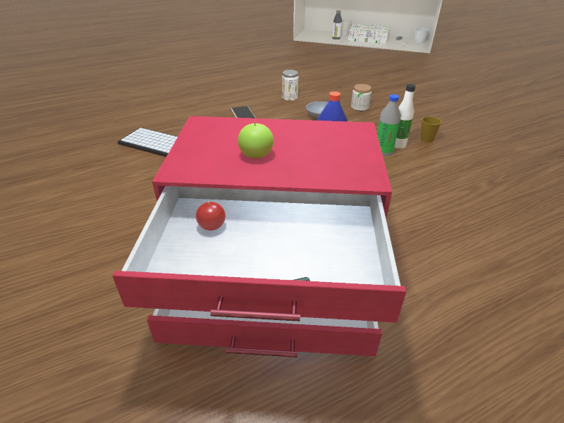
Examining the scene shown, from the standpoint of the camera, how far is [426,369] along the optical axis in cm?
78.6

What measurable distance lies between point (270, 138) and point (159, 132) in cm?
83.6

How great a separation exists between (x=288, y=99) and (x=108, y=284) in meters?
1.188

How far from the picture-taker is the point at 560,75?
6.910ft

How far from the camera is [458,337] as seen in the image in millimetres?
844

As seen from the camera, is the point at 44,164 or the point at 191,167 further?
the point at 44,164

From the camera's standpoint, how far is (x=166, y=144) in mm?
1459

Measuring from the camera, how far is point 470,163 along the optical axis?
1.398 metres

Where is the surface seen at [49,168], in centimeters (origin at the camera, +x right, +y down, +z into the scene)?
(-80.4, -15.0, 135.6)

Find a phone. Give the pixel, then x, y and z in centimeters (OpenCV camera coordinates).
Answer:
(242, 112), at (-17.0, -42.9, 169.9)

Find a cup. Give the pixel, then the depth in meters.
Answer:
[429, 128], 1.474 meters

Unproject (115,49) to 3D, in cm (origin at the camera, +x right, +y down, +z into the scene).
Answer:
(-102.0, -99.4, 240.8)

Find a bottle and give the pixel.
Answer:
(405, 117)

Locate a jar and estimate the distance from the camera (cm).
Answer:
(361, 97), 169.3 cm

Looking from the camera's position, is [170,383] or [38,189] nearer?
[170,383]

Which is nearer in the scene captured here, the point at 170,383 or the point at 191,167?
the point at 170,383

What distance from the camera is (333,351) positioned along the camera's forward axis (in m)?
0.793

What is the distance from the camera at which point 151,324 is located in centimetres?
77.6

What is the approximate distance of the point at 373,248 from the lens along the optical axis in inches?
30.63

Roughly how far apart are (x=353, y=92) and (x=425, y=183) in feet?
2.009

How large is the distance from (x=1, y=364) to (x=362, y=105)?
1514 mm
